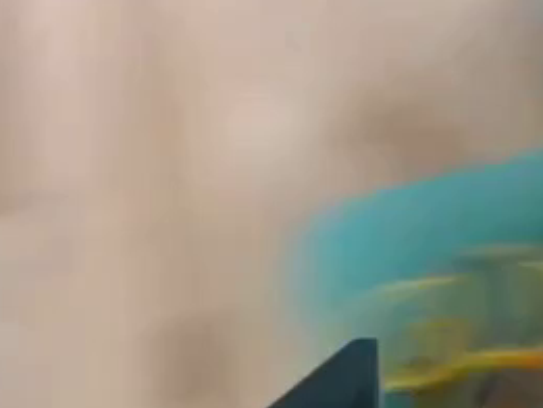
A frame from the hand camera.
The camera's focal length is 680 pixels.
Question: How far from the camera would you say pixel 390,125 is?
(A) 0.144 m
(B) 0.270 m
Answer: B

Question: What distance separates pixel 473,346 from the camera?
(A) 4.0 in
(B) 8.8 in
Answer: B

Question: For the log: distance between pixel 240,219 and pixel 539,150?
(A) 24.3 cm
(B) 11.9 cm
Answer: B

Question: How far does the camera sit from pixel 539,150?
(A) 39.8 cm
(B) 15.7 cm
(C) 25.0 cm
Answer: C

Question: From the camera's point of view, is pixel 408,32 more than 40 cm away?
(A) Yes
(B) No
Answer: B

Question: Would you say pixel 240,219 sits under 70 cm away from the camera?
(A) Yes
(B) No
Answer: A

